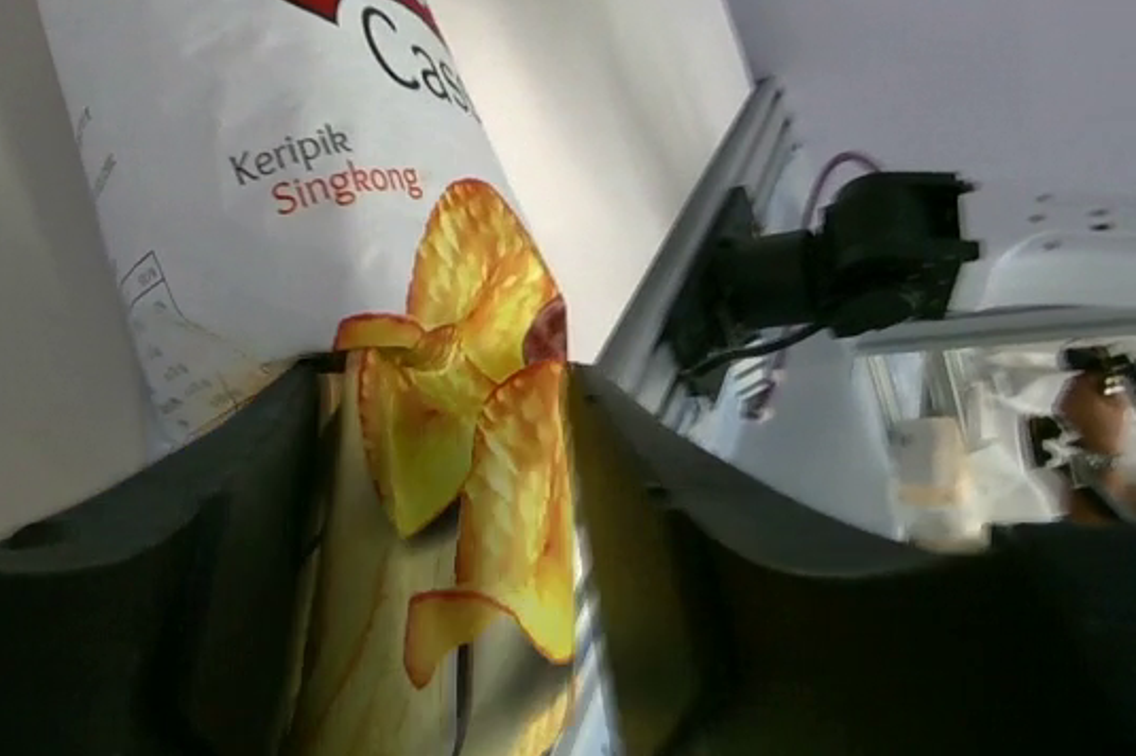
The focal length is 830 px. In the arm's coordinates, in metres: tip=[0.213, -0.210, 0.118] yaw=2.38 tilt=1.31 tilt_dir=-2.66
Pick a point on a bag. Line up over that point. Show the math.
Bag: at (302, 198)
Spot straight below the gripper: (449, 382)
Gap right in the picture ≈ -0.030 m
Gap up in the picture ≈ 0.028 m
Picture right, in the arm's axes = (cos(yaw), sin(yaw)) = (cos(2.38), sin(2.38)) = (-0.724, 0.690)
Picture up, in the arm's axes = (-sin(yaw), cos(yaw)) = (-0.690, -0.724)
Move = gap right × picture right + gap up × picture up = -0.030 × (-0.724, 0.690) + 0.028 × (-0.690, -0.724) = (0.002, -0.041) m
Goal = tip + move = (0.213, -0.210) + (0.002, -0.041) = (0.215, -0.251) m
Length of the move = √(0.002² + (-0.041)²) = 0.041 m
Lined up before moving (within 0.02 m)? 0.041 ≥ 0.02, so no
